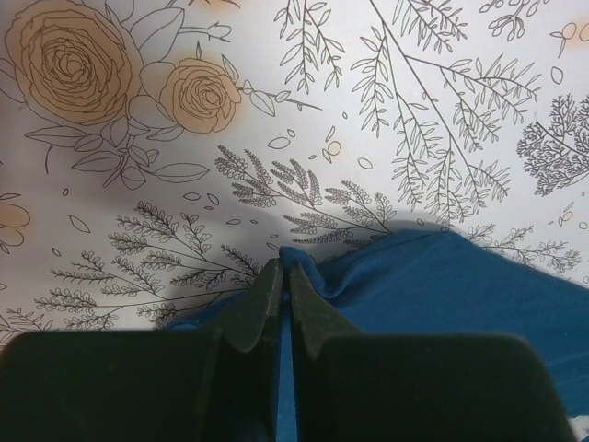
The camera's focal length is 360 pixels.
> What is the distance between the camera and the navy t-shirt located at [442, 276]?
The camera is 199mm from the navy t-shirt located at [442, 276].
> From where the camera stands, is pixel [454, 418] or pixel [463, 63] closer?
Pixel [454, 418] is the nearer one.
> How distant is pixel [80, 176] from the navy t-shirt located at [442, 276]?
Somewhere around 183mm.
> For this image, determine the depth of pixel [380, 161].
Close to 158mm.
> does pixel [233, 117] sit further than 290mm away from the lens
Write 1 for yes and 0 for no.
0
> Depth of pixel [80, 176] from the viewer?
137mm from the camera.
